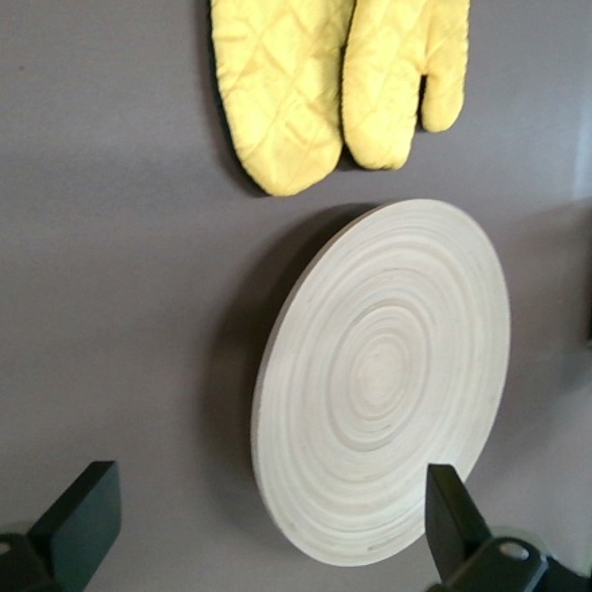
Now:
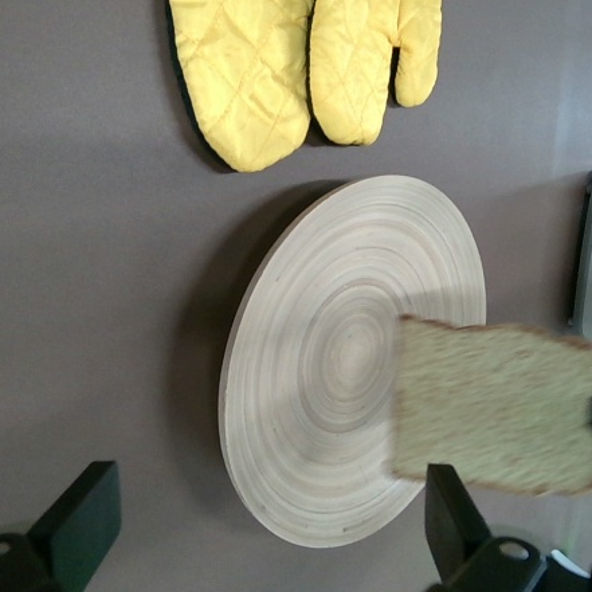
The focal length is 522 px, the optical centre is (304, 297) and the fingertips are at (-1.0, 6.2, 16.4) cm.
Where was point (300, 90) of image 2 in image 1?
[332, 117]
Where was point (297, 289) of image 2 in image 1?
[328, 309]
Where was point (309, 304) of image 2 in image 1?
[339, 323]
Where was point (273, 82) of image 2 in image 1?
[307, 110]
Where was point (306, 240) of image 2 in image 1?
[338, 262]
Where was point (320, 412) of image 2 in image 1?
[346, 431]
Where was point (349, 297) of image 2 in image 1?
[377, 317]
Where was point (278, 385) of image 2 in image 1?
[308, 404]
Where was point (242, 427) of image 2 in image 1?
[274, 444]
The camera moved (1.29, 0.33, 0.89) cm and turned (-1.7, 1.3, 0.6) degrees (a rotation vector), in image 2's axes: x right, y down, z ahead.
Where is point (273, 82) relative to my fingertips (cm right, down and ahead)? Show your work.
Match in image 1: (307, 110)
Lens distortion: small
Without the rotation = (307, 110) rotated by (1.7, -1.3, -0.6) degrees = (293, 92)
Parallax in x = 293 − 273 = 20 px
Pixels from centre = 293 − 304 = -11 px
Depth = (focal length × move right − pixels from centre × move ahead) / parallax = (522 × 1.29 − (-11) × 0.89) / 20 = (673.38 − (-9.79)) / 20 = 683.17 / 20 = 34.2 cm
Right of the camera = (x − centre x) × depth / focal length = (273 − 304) × 34.2 / 522 = -2.0 cm
Down from the camera = (y − centre y) × depth / focal length = (82 − 297) × 34.2 / 522 = -14.1 cm
Offset = (right, down, depth) − fingertips = (-2.0, -14.1, 34.2) − (-1.0, 6.2, 16.4) = (-1.0, -20.3, 17.8) cm
Would the fingertips close on that exact spot? no
